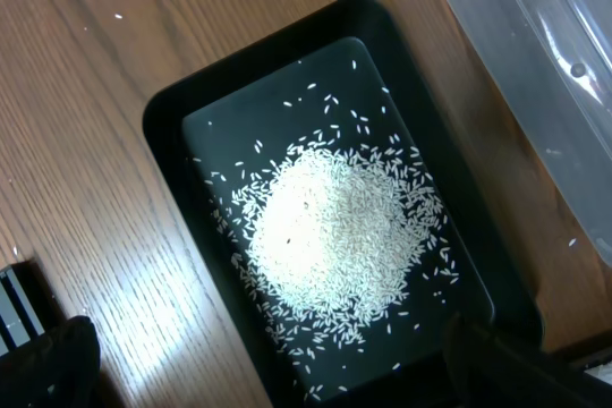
Should the hand be moved left or right to match up with the black tray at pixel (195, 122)?
left
How far forward until the jaws are level with the black tray? Use centimetres. Round it.
~22 cm
